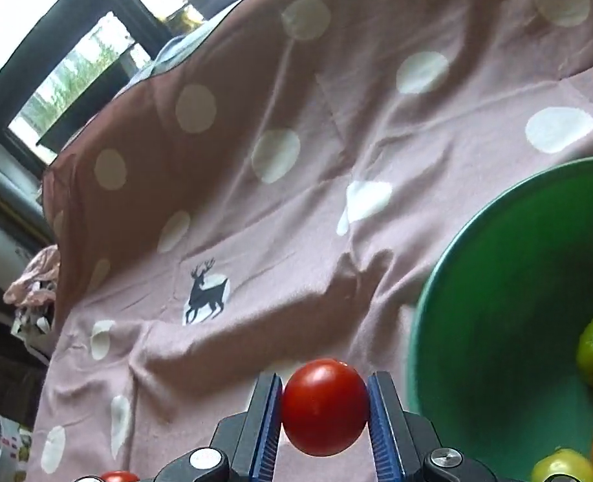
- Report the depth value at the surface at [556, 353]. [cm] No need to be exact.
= 19
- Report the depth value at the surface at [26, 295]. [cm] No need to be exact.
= 69
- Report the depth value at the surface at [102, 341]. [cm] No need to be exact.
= 48
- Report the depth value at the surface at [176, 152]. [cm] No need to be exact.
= 57
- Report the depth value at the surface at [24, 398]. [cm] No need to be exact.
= 146
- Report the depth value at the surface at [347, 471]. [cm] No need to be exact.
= 22
